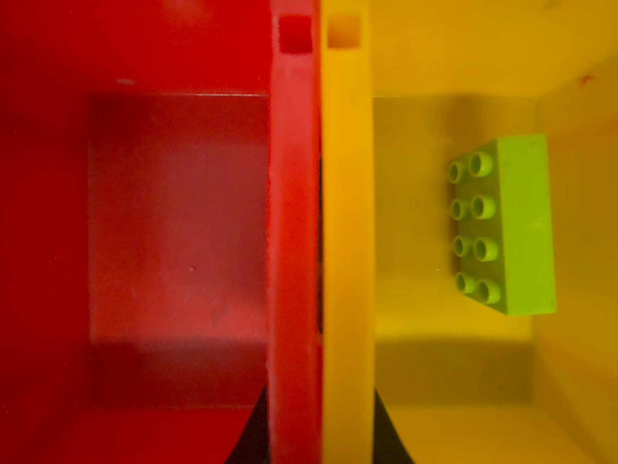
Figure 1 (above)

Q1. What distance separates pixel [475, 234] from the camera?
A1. approx. 11.6cm

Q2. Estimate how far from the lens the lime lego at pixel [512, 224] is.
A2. approx. 10.0cm

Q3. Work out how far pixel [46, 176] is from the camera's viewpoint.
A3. approx. 11.3cm

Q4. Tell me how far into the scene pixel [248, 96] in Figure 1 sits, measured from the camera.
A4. approx. 12.6cm

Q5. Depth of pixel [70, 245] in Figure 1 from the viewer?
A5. approx. 12.4cm

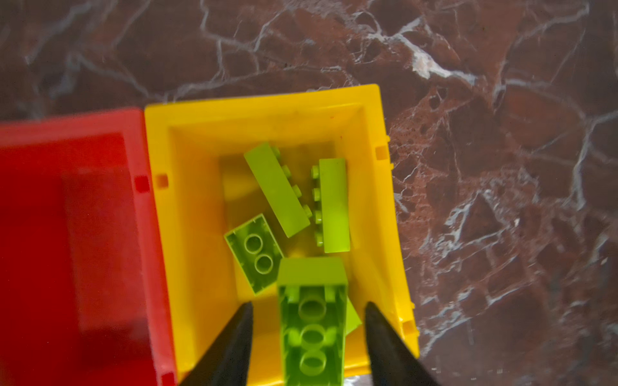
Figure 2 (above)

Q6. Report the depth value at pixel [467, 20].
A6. approx. 20.5cm

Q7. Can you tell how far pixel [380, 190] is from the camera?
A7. approx. 11.7cm

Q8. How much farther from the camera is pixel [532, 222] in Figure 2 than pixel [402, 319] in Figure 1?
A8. 7.9cm

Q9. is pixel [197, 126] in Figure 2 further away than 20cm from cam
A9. no

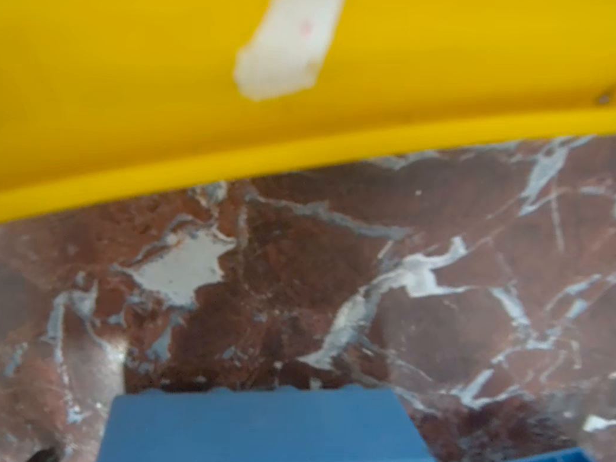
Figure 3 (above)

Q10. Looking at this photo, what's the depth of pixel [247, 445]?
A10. approx. 7.5cm

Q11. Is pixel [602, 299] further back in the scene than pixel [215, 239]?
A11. yes

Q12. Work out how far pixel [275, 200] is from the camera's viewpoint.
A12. approx. 8.0cm

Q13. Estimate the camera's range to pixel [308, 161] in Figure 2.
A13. approx. 18.7cm

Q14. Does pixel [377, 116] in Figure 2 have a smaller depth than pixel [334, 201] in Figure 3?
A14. no

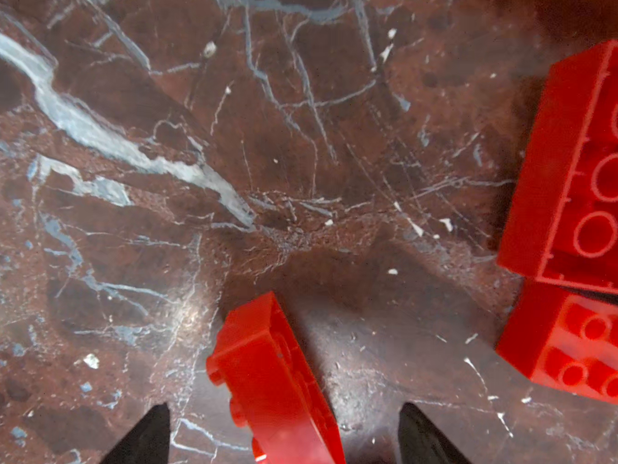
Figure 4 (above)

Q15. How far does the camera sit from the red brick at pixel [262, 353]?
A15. approx. 8.9cm

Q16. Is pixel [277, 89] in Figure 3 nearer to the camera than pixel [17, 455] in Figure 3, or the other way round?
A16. pixel [277, 89] in Figure 3

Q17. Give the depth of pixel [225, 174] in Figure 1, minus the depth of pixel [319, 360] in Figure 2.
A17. 3.2cm

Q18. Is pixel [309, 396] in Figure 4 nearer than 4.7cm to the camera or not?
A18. no

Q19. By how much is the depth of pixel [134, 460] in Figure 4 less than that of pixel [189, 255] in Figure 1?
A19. 6.4cm

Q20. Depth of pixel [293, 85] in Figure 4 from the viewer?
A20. approx. 10.8cm

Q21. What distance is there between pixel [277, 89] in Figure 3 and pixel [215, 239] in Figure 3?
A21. approx. 4.8cm

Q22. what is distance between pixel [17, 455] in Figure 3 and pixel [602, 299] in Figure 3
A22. approx. 14.5cm

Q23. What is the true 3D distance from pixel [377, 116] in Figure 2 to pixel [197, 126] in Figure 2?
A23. approx. 9.6cm

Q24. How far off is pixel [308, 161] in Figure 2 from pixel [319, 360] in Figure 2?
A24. approx. 13.1cm

